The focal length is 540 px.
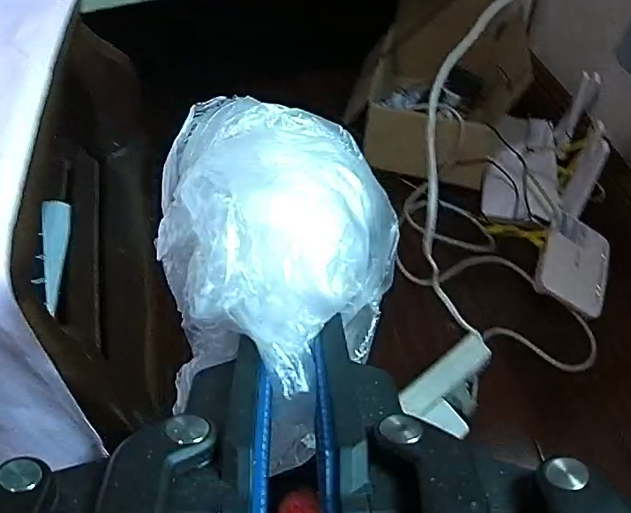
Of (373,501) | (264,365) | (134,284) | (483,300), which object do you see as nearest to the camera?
(373,501)

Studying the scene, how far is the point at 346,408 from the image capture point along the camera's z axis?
0.084 meters

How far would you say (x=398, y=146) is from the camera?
2.646ft

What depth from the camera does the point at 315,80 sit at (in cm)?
99.5

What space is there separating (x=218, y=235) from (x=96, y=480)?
0.056 meters

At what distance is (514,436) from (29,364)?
0.548m

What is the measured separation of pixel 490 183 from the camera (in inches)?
31.55

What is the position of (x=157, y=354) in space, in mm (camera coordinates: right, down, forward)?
(-174, 113, 584)

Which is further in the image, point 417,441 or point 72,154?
point 72,154

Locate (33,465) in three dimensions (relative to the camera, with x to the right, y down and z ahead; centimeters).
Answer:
(-3.9, 3.1, 6.6)

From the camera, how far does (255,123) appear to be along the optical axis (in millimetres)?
119

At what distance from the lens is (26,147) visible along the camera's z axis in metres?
0.260

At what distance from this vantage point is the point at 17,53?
315mm

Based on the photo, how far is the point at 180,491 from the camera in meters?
0.069

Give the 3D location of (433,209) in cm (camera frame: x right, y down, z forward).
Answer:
(17.0, -6.5, 76.8)

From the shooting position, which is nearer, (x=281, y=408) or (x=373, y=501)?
(x=373, y=501)

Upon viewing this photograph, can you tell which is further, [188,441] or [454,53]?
[454,53]

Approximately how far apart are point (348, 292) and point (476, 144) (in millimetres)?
722

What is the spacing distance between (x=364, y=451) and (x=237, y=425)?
0.020 m

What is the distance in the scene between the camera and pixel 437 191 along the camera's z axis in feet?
2.704

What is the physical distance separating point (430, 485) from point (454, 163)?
77.8cm

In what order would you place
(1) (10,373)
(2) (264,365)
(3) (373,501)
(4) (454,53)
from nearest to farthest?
(3) (373,501), (2) (264,365), (1) (10,373), (4) (454,53)

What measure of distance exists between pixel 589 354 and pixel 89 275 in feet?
2.148
